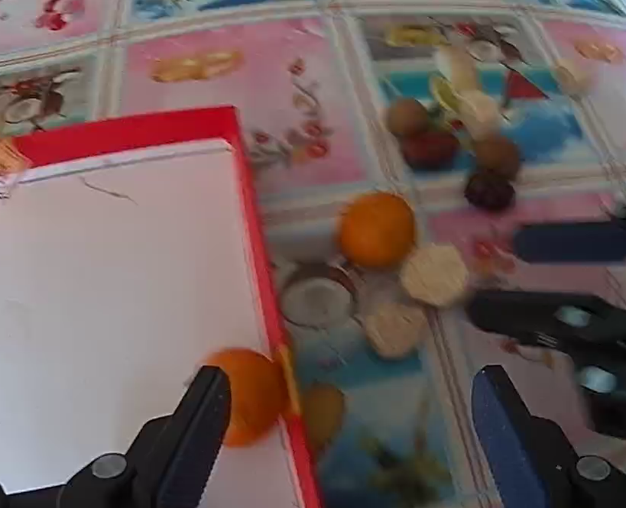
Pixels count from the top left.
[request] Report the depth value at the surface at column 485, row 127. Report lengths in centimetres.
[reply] 22.1 cm
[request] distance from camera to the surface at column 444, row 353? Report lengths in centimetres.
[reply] 18.9 cm
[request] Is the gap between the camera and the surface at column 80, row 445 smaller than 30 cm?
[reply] yes
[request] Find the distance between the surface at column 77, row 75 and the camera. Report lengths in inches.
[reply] 9.6 in
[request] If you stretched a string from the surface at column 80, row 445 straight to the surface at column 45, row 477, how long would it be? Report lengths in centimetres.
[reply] 2.2 cm
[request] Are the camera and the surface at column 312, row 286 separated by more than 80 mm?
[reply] yes
